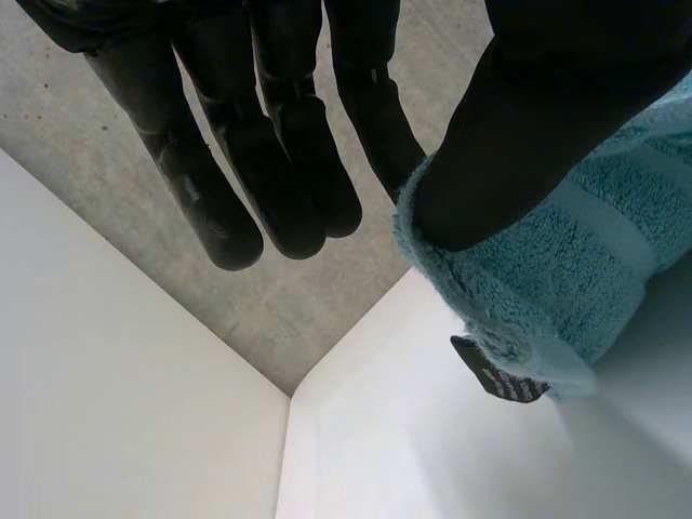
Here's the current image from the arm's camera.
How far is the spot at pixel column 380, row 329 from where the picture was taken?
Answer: I'd estimate 573 mm.
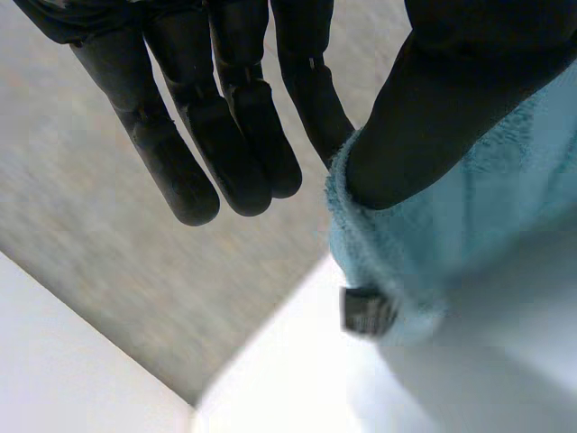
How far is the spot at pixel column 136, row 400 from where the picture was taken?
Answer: I'd estimate 527 mm.
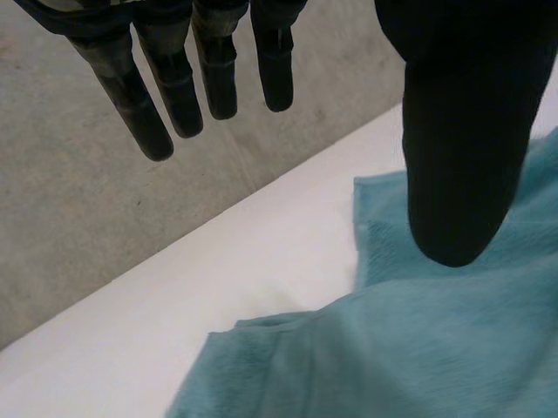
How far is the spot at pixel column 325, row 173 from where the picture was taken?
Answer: I'd estimate 651 mm.
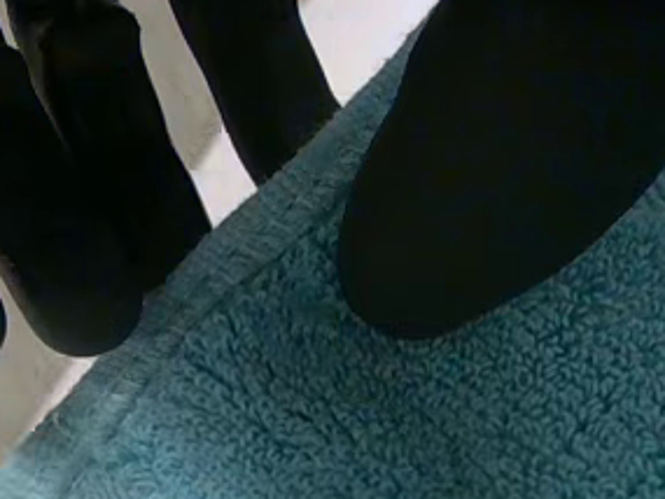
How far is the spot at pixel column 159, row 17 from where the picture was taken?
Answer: I'd estimate 595 mm.
